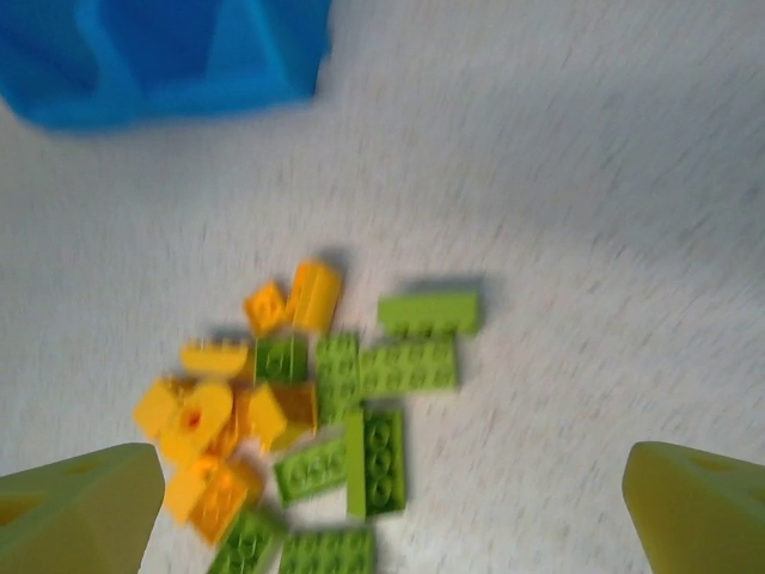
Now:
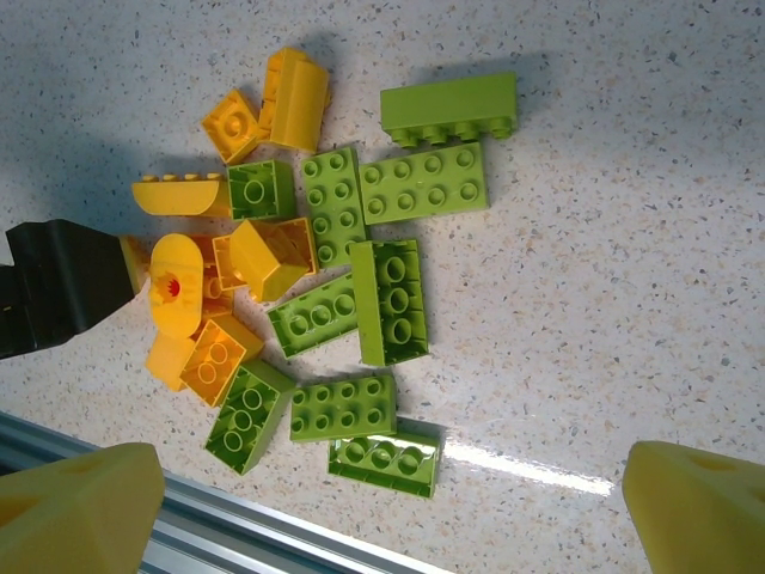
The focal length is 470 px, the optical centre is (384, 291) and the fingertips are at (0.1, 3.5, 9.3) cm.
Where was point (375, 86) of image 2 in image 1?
[376, 289]
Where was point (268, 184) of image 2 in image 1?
[286, 356]
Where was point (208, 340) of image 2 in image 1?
[217, 483]
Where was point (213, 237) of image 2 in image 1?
[237, 394]
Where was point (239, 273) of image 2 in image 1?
[254, 424]
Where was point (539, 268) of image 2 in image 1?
[499, 445]
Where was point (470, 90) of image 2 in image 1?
[444, 299]
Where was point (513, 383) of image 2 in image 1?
[478, 546]
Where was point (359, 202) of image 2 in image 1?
[356, 377]
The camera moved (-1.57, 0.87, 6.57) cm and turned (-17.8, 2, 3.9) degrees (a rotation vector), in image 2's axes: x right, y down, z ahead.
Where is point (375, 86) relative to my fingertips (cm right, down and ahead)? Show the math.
Same point in image 1: (376, 289)
Lens distortion: small
Without the rotation = (376, 289) rotated by (17.8, -2, -3.9) degrees = (353, 139)
Disparity in y = 139 − 86 = 53 px
Pixels from centre = 139 − 291 = -152 px
Depth = (focal length × move down − pixels from centre × move ahead) ÷ disparity = (470 × 0.87 − (-152) × 6.57) ÷ 53 = (408.9 − (-998.64)) ÷ 53 = 1407.54 ÷ 53 = 26.6 cm
Right of the camera = (x − centre x) × depth ÷ focal length = (375 − 384) × 26.6 ÷ 470 = -0.5 cm
Down from the camera = (y − centre y) × depth ÷ focal length = (86 − 291) × 26.6 ÷ 470 = -11.6 cm
From the fingertips = (right, down, depth) − fingertips = (-0.5, -11.6, 26.6) − (0.1, 3.5, 9.3) = (-0.6, -15.1, 17.3) cm
Between the fingers? no
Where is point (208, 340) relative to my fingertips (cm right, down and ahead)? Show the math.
Same point in image 1: (217, 483)
Lens distortion: small, but the shift is too small to rely on once the turn is undone
Estimated depth ≈ 28.7 cm
Right of the camera = (x − centre x) × depth ÷ focal length = (208 − 384) × 28.7 ÷ 470 = -10.7 cm
Down from the camera = (y − centre y) × depth ÷ focal length = (340 − 291) × 28.7 ÷ 470 = 3.0 cm
From the fingertips = (right, down, depth) − fingertips = (-10.7, 3.0, 28.7) − (0.1, 3.5, 9.3) = (-10.8, -0.5, 19.4) cm
Between the fingers? no
